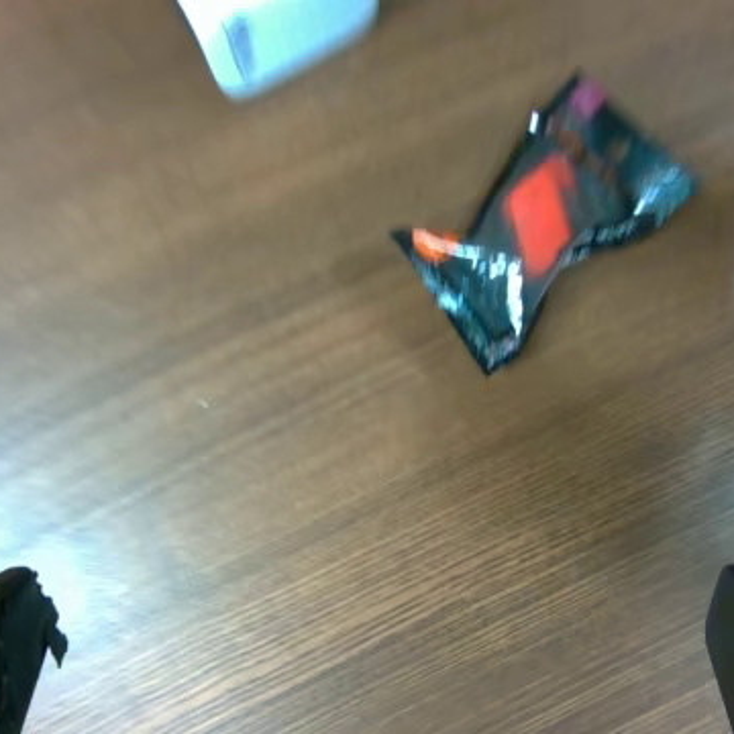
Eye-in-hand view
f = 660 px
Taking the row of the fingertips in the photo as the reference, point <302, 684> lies below it.
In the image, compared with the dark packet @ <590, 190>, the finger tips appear lower.
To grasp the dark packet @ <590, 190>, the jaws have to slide right.
